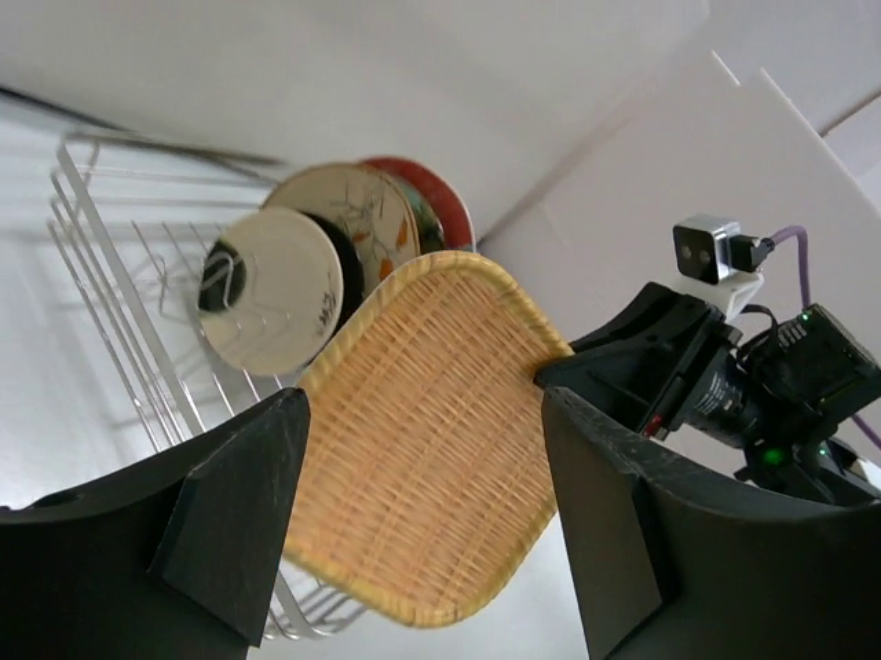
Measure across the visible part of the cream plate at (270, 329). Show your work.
Physical span ≈ 14.8 cm
Edges: (253, 373), (297, 213)
Span in pixels = √((297 − 253)² + (373 − 213)²) = 166 px
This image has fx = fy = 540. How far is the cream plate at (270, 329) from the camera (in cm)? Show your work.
Distance = focal length × physical span ÷ span in pixels = 540 × 14.8 ÷ 166 = 48.1 cm
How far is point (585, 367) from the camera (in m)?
0.343
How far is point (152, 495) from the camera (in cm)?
7.5
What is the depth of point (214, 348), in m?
0.497
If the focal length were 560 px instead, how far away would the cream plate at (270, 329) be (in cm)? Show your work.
Distance = focal length × physical span ÷ span in pixels = 560 × 14.8 ÷ 166 = 49.9 cm
